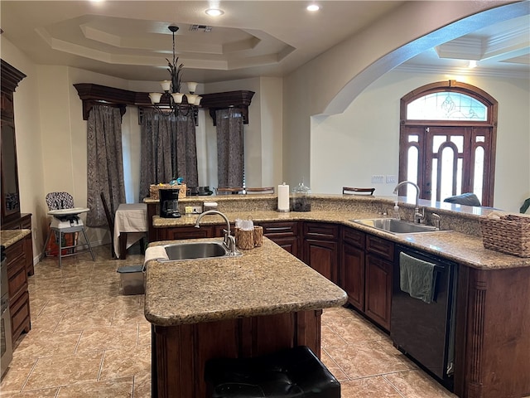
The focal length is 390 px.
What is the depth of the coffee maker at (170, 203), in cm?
396.1
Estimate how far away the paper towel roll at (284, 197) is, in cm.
432.0
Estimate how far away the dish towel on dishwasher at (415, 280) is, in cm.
260.7
